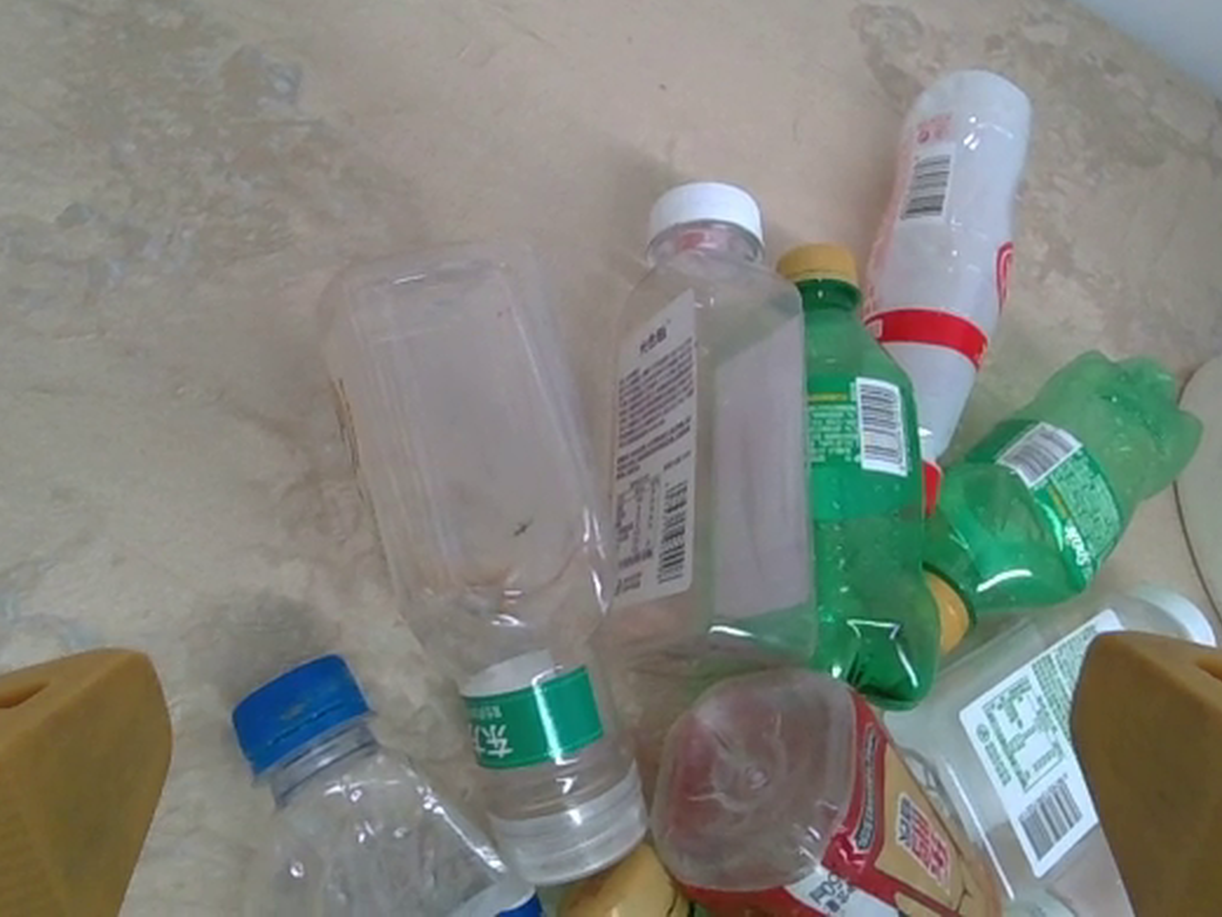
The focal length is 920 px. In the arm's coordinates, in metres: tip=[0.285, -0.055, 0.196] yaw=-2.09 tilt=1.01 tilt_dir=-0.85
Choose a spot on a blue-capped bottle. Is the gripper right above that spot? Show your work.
Blue-capped bottle: pixel (331, 789)
Going straight down, the gripper lands at: (314, 753)
Gap right in the image ~ 0.004 m
Gap up in the image ~ -0.008 m
Image right, in the arm's axes = (cos(yaw), sin(yaw)) = (cos(-2.09), sin(-2.09)) = (-0.496, -0.868)
Image up, in the arm's axes = (-sin(yaw), cos(yaw)) = (0.868, -0.496)
Move = gap right * image right + gap up * image up = 0.004 * (-0.496, -0.868) + (-0.008) * (0.868, -0.496) = (-0.009, 0.000) m
Target = tip + move = (0.285, -0.055) + (-0.009, 0.000) = (0.276, -0.055) m
Length of the move = sqrt((-0.009)**2 + 0.000**2) = 0.009 m
Lined up (within 0.02 m)? 0.009 < 0.02, so yes
